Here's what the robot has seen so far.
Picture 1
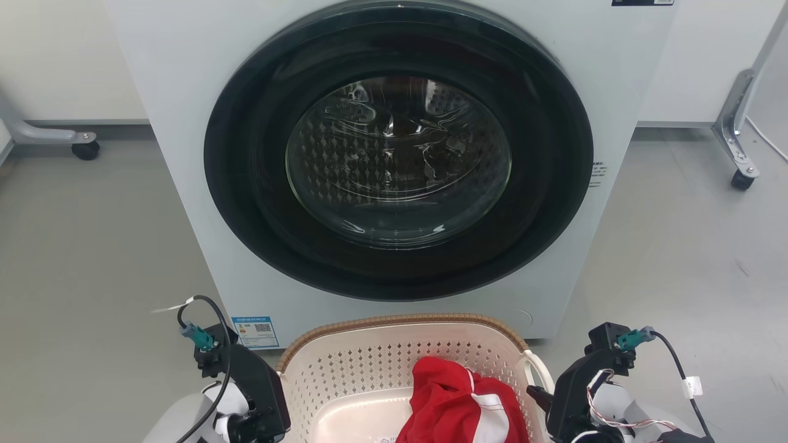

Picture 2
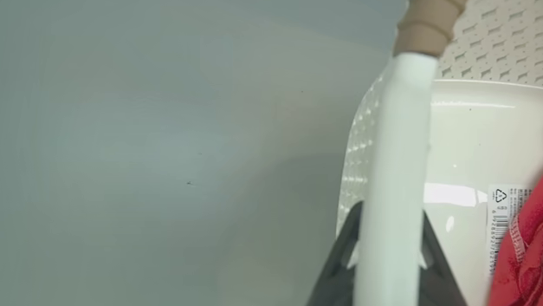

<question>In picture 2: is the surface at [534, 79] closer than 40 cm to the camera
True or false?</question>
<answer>True</answer>
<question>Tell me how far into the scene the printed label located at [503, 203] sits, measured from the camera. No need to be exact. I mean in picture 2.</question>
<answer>It's roughly 20 cm from the lens.</answer>
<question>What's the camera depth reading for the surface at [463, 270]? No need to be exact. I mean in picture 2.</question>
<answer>I'd estimate 20 cm.</answer>
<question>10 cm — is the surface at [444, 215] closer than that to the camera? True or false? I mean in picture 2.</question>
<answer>False</answer>
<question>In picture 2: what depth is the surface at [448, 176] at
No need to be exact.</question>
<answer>It's roughly 20 cm from the lens.</answer>
